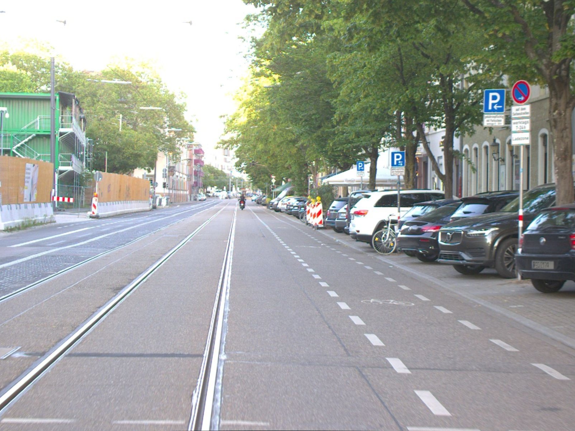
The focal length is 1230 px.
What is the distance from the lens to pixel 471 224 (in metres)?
23.0

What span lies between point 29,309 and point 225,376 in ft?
20.2

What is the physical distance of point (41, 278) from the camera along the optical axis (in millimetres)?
21165

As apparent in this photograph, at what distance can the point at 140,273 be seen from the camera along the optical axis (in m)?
22.7

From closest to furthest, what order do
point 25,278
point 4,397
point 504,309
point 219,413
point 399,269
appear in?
point 219,413
point 4,397
point 504,309
point 25,278
point 399,269

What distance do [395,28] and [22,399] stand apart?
57.9 ft

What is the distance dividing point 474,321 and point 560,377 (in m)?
4.78

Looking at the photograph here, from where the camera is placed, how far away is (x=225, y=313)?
15866 mm

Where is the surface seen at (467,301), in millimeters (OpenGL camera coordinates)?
(2790, -1326, -19108)

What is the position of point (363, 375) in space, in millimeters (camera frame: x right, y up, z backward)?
(661, -1385, -10734)

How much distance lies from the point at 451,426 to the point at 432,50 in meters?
24.0

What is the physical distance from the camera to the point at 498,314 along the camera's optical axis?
17.2 metres

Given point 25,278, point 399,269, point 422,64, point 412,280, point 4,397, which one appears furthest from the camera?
point 422,64

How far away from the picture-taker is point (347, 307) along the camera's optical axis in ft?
56.4

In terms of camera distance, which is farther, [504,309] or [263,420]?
[504,309]

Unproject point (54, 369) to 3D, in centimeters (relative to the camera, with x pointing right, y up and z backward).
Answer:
(-203, -133, -1069)

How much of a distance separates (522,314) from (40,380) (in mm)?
8690

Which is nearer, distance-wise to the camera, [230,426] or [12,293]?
[230,426]

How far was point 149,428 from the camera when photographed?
316 inches

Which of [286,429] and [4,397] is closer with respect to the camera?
[286,429]

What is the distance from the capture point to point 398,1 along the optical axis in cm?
2242

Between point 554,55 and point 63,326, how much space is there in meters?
11.5

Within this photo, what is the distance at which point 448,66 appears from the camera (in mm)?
31625
